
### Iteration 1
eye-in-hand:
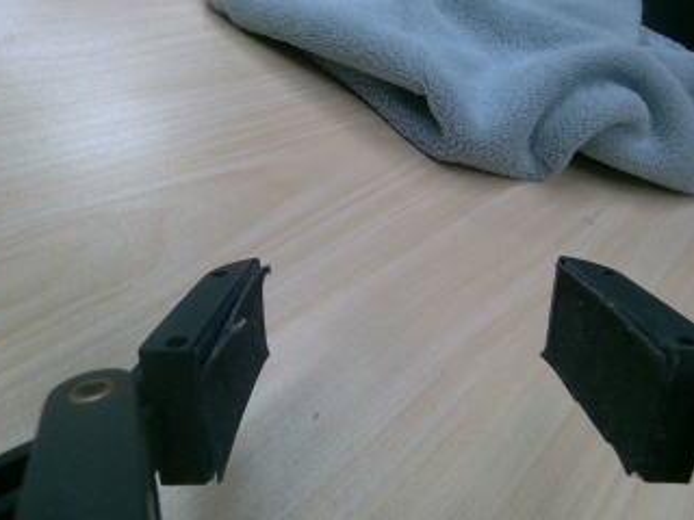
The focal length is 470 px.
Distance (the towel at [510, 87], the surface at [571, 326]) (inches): 6.8

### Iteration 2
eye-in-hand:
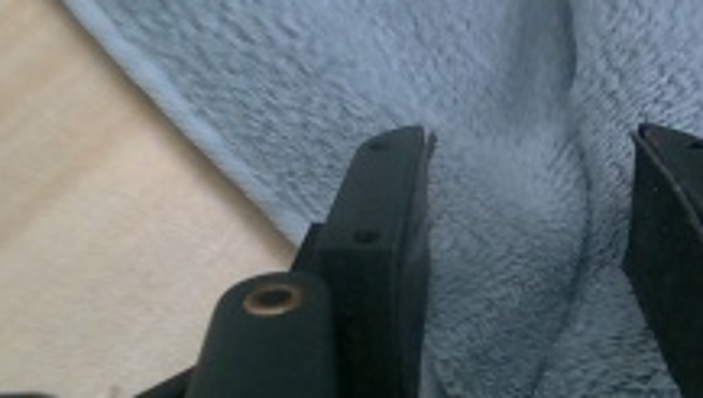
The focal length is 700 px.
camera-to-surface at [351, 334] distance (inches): 3.0
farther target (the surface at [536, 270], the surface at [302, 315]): surface at [536, 270]

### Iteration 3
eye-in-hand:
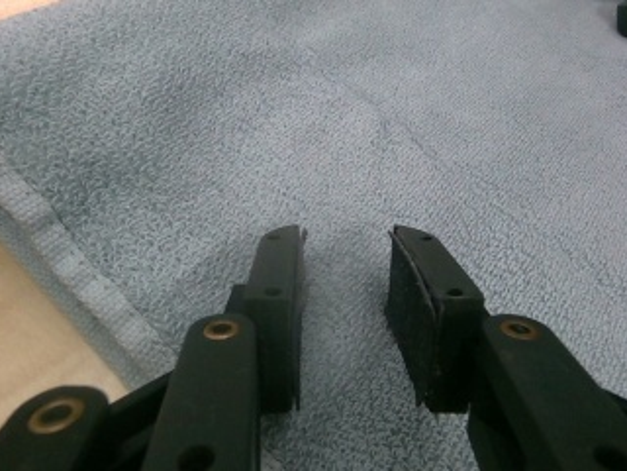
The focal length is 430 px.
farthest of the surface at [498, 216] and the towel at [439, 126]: towel at [439, 126]
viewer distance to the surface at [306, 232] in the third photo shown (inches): 4.2
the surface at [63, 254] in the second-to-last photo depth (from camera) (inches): 4.9
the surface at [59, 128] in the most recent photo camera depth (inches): 3.8
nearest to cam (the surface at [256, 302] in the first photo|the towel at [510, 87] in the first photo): surface at [256, 302] in the first photo
